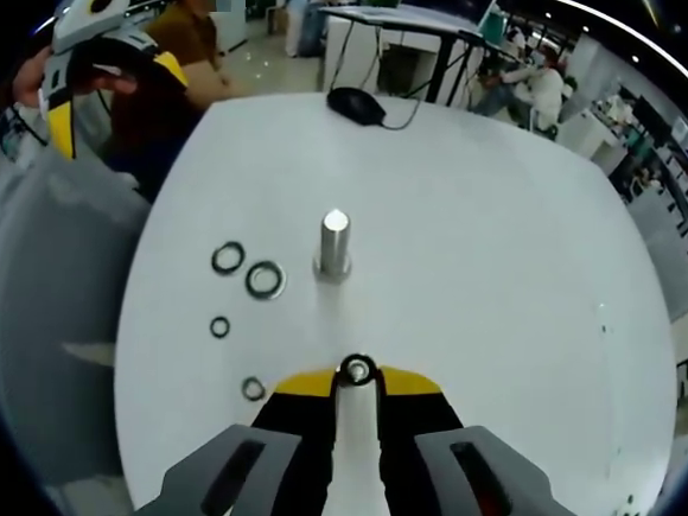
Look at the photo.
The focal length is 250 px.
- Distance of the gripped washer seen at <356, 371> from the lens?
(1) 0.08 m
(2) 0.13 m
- (2)
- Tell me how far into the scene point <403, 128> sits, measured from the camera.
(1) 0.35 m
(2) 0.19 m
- (1)
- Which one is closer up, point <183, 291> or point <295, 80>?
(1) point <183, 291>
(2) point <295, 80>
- (1)
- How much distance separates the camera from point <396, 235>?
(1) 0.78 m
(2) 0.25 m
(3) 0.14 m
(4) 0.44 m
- (2)
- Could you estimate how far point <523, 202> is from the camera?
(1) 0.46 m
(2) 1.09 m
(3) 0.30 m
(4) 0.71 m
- (3)
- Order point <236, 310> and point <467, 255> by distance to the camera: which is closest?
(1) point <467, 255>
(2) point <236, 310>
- (2)
